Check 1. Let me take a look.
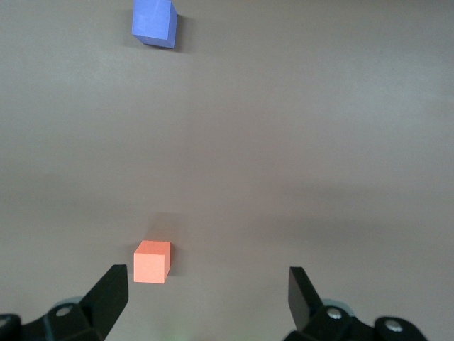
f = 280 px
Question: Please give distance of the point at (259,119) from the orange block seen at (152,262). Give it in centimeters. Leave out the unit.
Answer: 35.0

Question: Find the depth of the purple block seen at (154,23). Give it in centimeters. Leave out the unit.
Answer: 44.8

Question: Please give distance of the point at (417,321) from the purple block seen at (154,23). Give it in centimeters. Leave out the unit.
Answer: 83.9

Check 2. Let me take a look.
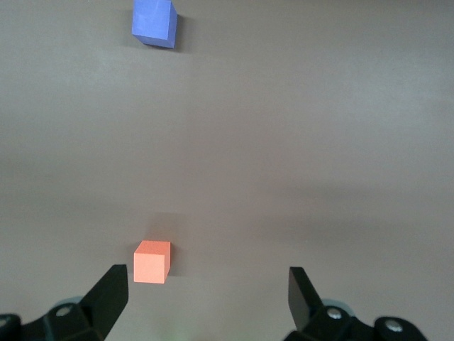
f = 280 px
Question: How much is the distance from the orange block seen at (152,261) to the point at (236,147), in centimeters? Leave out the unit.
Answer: 27.8

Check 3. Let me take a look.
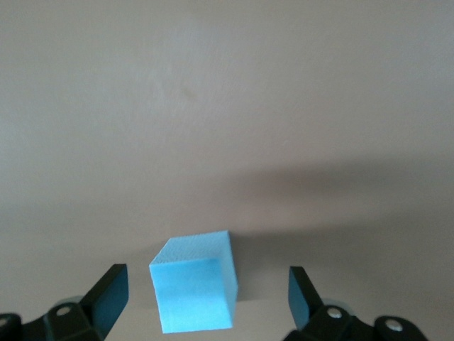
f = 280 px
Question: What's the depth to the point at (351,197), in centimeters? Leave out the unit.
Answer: 25.2

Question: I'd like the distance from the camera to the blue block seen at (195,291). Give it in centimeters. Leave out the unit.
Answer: 21.2

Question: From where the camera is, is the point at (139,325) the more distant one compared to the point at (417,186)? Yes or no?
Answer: yes

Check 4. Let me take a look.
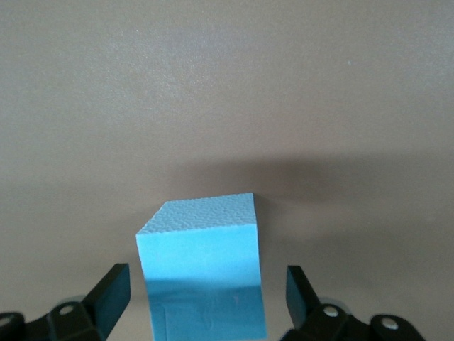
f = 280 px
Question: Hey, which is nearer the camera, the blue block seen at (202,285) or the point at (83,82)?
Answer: blue block seen at (202,285)

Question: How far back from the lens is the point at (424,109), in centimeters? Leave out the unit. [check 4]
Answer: 17.0

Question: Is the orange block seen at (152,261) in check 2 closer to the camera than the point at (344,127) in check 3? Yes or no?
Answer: no

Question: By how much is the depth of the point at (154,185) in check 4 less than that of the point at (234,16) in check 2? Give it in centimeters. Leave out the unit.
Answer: 31.5

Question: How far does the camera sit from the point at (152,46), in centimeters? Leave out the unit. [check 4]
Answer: 17.1

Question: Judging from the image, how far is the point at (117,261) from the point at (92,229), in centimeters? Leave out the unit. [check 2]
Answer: 8.9

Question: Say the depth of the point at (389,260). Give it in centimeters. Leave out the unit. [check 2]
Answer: 60.4

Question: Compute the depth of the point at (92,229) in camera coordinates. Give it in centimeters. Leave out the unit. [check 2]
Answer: 58.1

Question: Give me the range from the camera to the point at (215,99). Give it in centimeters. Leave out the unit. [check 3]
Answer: 25.2

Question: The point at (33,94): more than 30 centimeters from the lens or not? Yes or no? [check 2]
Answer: yes

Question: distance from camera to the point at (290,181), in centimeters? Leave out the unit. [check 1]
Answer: 56.5

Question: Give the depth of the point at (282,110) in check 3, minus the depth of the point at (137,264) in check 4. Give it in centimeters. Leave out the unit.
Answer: 5.1

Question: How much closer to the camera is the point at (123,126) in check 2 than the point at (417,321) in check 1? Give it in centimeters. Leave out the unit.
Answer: 9.8

